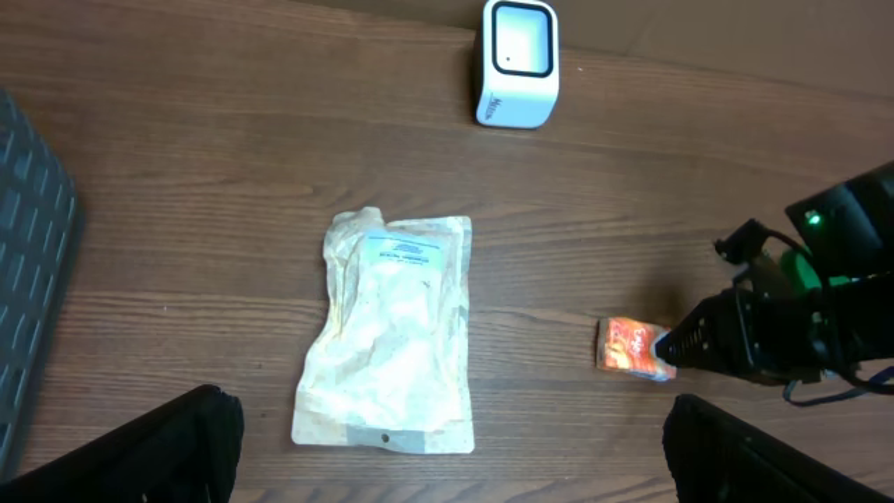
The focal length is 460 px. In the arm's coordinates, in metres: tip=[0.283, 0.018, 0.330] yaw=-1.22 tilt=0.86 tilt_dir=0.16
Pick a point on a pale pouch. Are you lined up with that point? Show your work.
Pale pouch: at (383, 386)
Spot straight below the gripper: (367, 428)
Gap right in the image ≈ 0.011 m
Gap up in the image ≈ 0.034 m
Image right, in the arm's axes = (cos(yaw), sin(yaw)) = (cos(-1.22), sin(-1.22)) = (0.344, -0.939)
Image up, in the arm's axes = (-sin(yaw), cos(yaw)) = (0.939, 0.344)
Move = gap right * image right + gap up * image up = 0.011 * (0.344, -0.939) + 0.034 * (0.939, 0.344) = (0.036, 0.001) m
Target = tip + move = (0.283, 0.018) + (0.036, 0.001) = (0.319, 0.019) m
Distance to move = sqrt(0.036^2 + 0.001^2) = 0.036 m
Lined up (within 0.02 m)? 0.036 >= 0.02, so no
